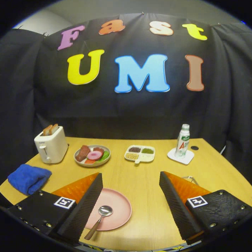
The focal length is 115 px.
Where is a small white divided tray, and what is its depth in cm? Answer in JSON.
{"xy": [140, 154], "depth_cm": 58.9}
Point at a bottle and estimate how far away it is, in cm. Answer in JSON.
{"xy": [183, 141], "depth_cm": 52.4}
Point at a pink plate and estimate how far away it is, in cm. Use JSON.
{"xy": [119, 209], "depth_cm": 26.0}
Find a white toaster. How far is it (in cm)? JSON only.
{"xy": [51, 147], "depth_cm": 42.5}
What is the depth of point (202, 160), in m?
0.51
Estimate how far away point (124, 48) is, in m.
0.56
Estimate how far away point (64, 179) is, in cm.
36.4
